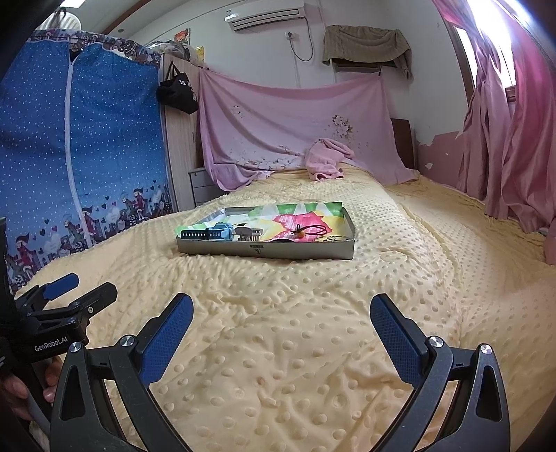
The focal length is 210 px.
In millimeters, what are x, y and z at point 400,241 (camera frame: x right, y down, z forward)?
(243, 14, 383)

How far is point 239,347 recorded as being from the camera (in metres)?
0.183

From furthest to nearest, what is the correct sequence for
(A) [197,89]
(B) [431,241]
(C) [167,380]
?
(A) [197,89] → (B) [431,241] → (C) [167,380]

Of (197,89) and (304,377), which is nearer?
(304,377)

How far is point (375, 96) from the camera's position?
4.748 ft

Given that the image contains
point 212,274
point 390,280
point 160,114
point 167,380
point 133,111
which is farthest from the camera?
point 160,114

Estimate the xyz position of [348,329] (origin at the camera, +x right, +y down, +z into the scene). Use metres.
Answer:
(0.072, 0.100, 0.202)

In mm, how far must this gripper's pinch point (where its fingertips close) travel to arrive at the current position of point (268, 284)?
160

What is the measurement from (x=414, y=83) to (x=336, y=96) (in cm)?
74.6

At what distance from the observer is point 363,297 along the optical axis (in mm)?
242

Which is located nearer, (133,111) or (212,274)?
(212,274)

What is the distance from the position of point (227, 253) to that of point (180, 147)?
1463 millimetres

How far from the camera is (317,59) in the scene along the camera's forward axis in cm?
145.2

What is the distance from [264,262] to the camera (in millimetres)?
355

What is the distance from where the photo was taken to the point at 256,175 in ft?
4.643

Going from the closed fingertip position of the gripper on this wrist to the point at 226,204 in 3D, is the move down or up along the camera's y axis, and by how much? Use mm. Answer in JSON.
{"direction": "up", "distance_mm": 137}

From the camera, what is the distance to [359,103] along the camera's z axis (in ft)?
4.941

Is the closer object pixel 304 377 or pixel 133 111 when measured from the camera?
pixel 304 377

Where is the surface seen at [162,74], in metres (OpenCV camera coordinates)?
(-0.883, -1.199, 1.081)

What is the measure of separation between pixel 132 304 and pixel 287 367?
245 mm

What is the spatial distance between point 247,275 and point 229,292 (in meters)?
0.043

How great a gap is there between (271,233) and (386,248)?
253 mm

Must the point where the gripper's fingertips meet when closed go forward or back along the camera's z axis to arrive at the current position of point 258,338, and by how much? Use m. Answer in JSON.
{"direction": "forward", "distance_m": 0.061}

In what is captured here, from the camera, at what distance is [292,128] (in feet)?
5.373

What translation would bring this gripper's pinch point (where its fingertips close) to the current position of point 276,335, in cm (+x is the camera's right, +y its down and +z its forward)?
(-0.4, 6.3, 6.4)

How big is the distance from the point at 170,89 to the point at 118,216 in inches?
35.48

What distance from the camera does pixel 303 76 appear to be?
155.6 centimetres
